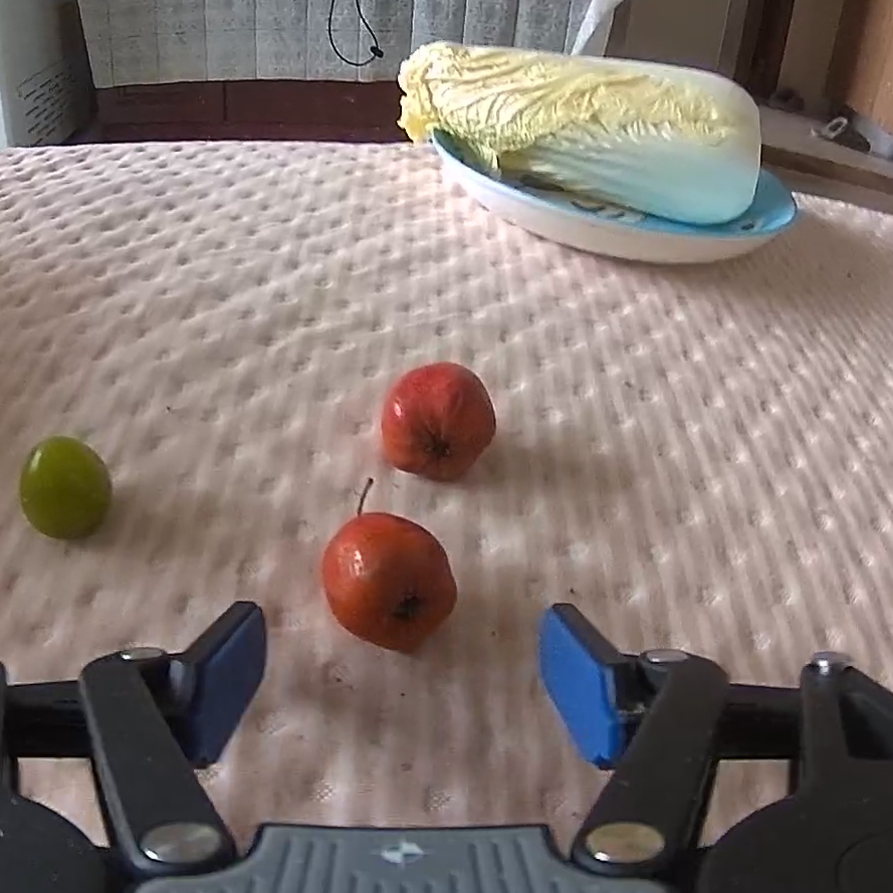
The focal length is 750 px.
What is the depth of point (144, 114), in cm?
159.3
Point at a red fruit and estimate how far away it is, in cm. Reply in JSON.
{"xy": [437, 424], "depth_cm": 20.7}
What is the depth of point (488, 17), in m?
1.431
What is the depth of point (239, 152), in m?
0.424
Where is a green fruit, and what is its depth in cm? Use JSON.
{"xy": [63, 491], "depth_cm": 18.4}
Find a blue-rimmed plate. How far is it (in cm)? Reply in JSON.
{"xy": [571, 219], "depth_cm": 31.9}
